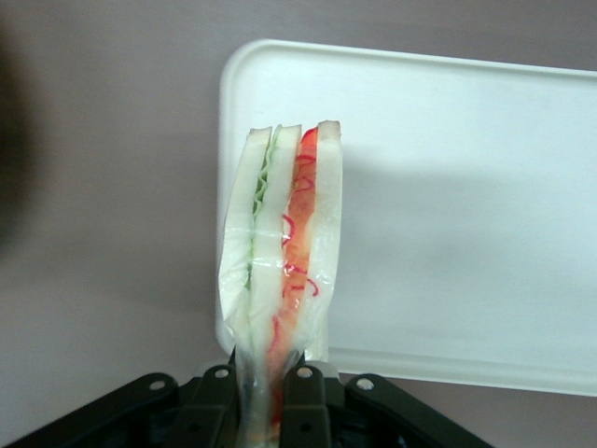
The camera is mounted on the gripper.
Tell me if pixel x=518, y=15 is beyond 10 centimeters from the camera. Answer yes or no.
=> Yes.
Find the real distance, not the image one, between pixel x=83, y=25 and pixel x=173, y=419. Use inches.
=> That's roughly 10.8 inches.
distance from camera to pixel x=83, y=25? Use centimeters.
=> Looks like 25.3 centimeters.
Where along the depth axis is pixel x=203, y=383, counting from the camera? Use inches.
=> Around 4.4 inches.
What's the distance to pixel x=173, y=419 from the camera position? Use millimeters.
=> About 105 millimeters.
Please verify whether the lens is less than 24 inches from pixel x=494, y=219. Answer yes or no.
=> Yes.
